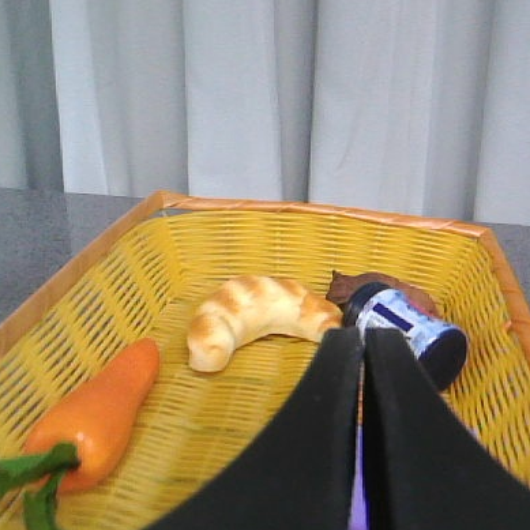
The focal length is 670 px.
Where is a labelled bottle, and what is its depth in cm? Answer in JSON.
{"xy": [376, 304], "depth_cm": 44.6}
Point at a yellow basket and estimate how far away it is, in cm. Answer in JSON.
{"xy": [135, 284], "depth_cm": 47.3}
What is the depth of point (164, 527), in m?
0.061
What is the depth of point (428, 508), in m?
0.062
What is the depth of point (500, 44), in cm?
66.9
